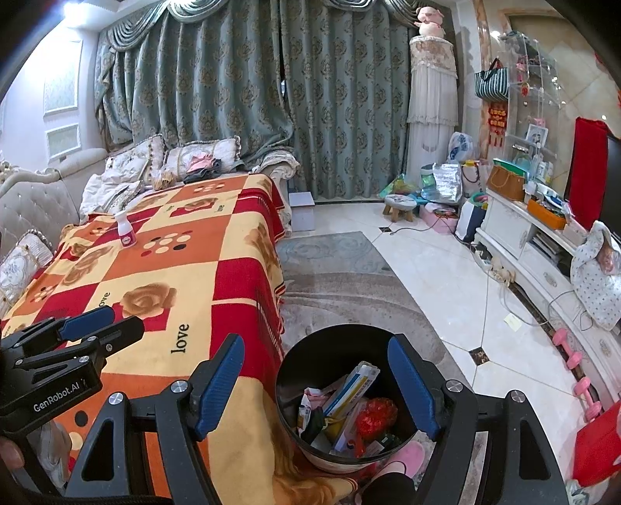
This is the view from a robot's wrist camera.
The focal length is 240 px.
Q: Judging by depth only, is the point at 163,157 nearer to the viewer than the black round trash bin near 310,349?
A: no
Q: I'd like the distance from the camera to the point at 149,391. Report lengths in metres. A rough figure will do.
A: It's 0.2m away.
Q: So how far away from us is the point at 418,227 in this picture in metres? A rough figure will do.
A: Depth: 1.7m.
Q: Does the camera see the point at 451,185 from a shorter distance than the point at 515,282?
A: no
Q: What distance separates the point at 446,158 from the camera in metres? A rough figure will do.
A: Looks like 1.8m.
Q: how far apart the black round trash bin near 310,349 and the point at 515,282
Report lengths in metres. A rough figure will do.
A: It comes to 1.5m.
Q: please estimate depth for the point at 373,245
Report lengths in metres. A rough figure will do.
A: 1.5m, roughly.
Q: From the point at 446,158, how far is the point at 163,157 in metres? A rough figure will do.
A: Close to 2.5m.
